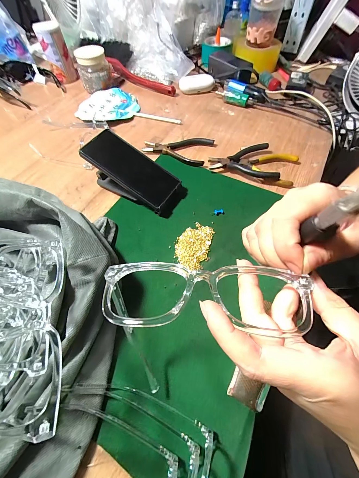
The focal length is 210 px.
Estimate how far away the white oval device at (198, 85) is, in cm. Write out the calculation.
Edges: (178, 86), (214, 81)
True size across the view ≈ 9.9 cm
Apparent size = √((214 − 178)² + (86 − 81)²) = 36 px
Depth = focal length × true size ÷ apparent size = 210 × 9.9 ÷ 36 = 57.8 cm
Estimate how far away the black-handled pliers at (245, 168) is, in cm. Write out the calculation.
Edges: (209, 168), (280, 173)
True size across the view ≈ 13.8 cm
Apparent size = √((280 − 209)² + (173 − 168)²) = 71 px
Depth = focal length × true size ÷ apparent size = 210 × 13.8 ÷ 71 = 40.8 cm
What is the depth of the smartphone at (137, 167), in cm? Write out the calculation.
Edges: (88, 142), (176, 204)
True size across the view ≈ 19.8 cm
Apparent size = √((176 − 88)² + (204 − 142)²) = 108 px
Depth = focal length × true size ÷ apparent size = 210 × 19.8 ÷ 108 = 38.5 cm
